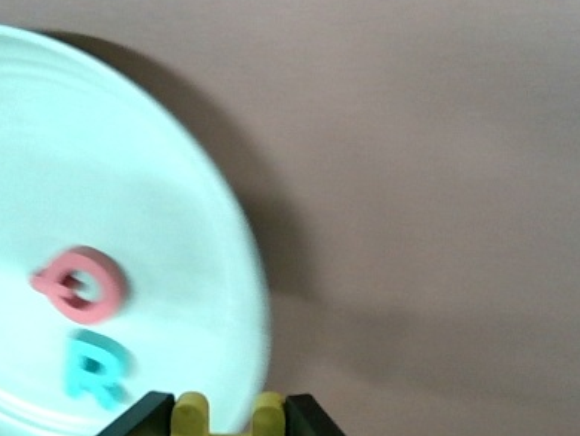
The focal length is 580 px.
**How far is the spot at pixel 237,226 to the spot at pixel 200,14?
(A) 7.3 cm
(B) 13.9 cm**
A

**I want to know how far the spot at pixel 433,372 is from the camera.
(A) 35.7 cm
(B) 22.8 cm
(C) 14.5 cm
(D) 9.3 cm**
B

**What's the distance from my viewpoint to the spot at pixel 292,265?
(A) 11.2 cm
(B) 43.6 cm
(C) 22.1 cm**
C

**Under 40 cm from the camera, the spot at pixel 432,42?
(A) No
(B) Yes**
B

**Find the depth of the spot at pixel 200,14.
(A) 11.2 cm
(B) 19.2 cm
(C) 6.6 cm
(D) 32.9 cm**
B

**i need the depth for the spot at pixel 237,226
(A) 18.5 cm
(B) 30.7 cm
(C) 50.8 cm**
A

